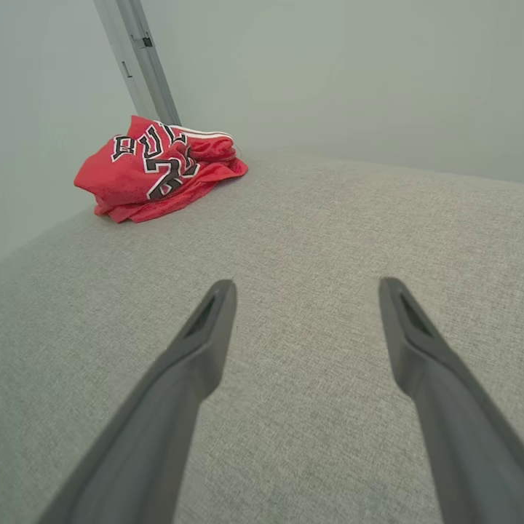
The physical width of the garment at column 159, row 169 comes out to 16.7 centimeters.
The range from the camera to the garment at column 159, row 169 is 40.2 centimeters.
